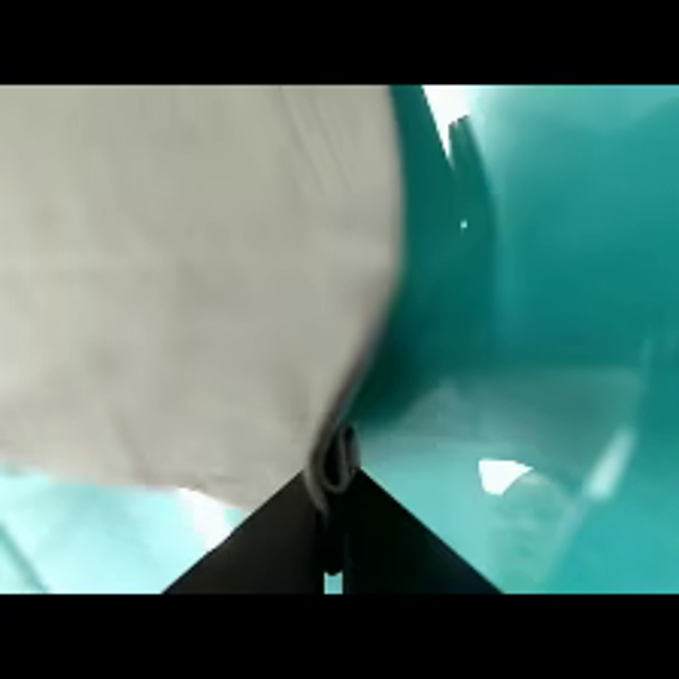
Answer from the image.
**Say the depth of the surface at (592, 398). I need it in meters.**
The camera is 0.148 m from the surface at (592, 398).

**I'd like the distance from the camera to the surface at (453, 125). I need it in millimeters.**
127 mm.

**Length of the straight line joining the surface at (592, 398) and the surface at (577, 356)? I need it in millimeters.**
Just about 11 mm.

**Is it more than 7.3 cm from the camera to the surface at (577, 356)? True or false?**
True

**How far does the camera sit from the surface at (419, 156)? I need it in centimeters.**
Close to 13.3 cm.

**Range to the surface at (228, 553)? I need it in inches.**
The camera is 4.6 in from the surface at (228, 553).

